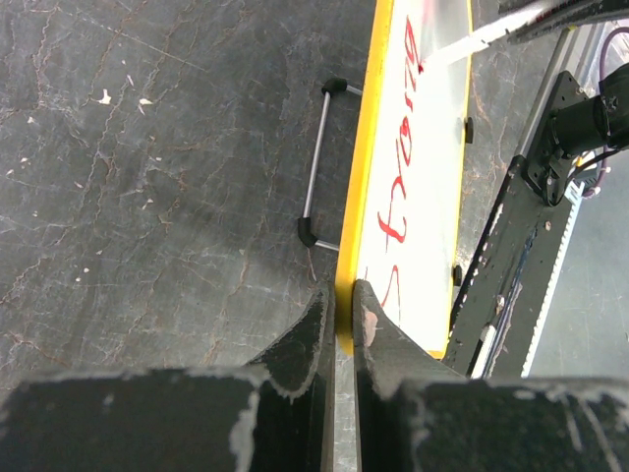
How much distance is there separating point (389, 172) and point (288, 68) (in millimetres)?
239

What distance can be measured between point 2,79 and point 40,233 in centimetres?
9.9

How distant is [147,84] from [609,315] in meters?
0.61

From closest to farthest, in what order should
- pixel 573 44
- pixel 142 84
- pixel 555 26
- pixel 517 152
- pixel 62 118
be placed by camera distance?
pixel 555 26 < pixel 62 118 < pixel 142 84 < pixel 517 152 < pixel 573 44

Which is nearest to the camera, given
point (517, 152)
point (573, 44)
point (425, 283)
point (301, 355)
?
point (301, 355)

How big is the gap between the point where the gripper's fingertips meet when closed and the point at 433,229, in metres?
0.15

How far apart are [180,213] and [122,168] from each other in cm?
4.8

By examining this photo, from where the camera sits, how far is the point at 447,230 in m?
0.34

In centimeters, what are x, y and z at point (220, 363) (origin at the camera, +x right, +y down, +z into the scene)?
(-6.8, 9.3, 31.5)

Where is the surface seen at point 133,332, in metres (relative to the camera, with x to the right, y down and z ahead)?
(-0.120, 0.065, 0.293)

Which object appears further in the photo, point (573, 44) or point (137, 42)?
point (573, 44)

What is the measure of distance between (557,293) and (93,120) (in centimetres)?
51.5

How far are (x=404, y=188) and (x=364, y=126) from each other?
55 millimetres

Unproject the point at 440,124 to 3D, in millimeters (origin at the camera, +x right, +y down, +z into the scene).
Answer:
(88, -77, 288)

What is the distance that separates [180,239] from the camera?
1.031 ft

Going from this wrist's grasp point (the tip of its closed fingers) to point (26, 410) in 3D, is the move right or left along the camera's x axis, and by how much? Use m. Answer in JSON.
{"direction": "left", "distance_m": 0.034}

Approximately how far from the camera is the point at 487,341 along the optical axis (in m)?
0.44

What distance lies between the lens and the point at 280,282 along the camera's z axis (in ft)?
1.13

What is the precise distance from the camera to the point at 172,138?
0.32 m

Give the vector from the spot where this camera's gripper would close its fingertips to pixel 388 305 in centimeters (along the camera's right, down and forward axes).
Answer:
(2.1, 1.1, 3.2)

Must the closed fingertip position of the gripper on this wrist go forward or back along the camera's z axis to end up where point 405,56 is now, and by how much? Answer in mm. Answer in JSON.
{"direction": "forward", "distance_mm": 40}

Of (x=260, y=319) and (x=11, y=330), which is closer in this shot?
(x=11, y=330)

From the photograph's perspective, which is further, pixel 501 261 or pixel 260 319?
pixel 501 261

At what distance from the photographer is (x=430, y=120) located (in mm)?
257

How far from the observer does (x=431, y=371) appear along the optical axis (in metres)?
0.07

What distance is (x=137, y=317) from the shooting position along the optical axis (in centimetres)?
29.6

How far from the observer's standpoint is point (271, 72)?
364 millimetres
